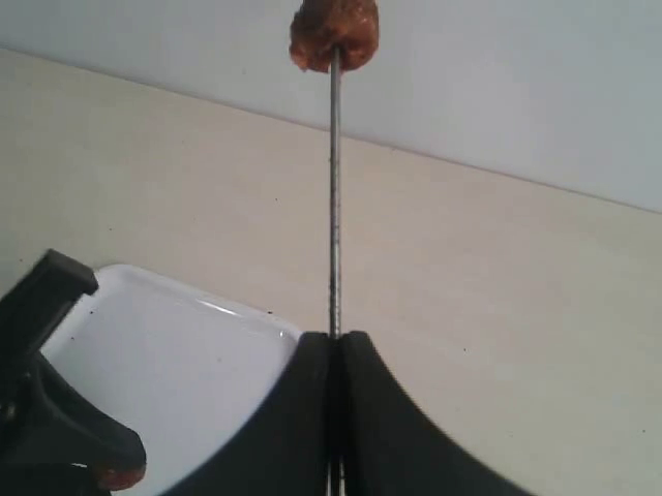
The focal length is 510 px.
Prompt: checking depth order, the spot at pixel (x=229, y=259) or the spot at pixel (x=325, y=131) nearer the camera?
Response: the spot at pixel (x=229, y=259)

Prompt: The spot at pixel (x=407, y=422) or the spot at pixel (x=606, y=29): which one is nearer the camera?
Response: the spot at pixel (x=407, y=422)

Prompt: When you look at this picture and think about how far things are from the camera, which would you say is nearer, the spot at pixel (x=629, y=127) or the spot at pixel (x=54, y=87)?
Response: the spot at pixel (x=629, y=127)

